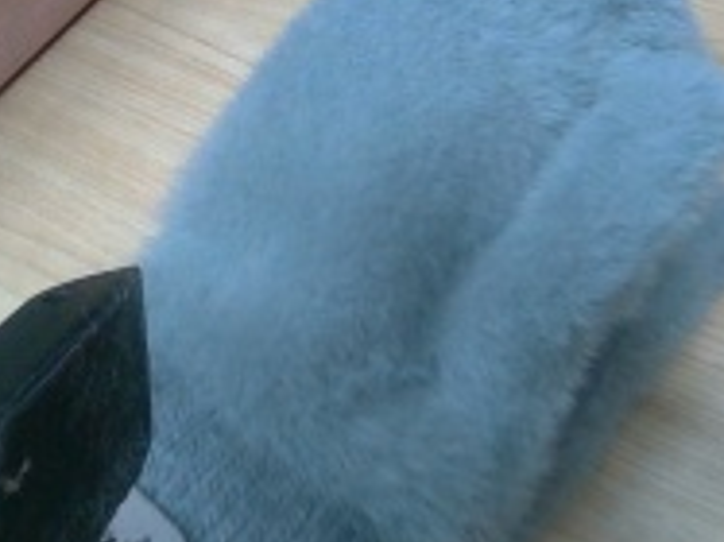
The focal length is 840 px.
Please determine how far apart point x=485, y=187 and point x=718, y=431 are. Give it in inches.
Close to 3.1 in.

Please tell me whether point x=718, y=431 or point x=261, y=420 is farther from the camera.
Point x=718, y=431 is more distant.

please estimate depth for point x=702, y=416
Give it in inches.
Approximately 7.3 in.

